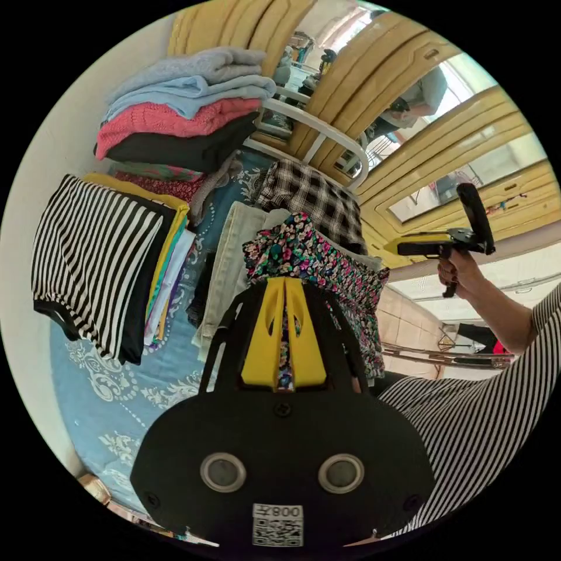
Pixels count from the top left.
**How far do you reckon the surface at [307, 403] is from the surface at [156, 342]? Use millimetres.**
~622 mm

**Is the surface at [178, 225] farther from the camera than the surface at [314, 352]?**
yes

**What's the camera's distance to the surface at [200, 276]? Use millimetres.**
~554 mm

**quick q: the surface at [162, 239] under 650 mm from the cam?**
yes

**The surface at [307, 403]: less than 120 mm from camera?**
yes

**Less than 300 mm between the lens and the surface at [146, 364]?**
no

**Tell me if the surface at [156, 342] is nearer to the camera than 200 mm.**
no

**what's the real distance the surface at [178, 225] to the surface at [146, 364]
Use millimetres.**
~495 mm

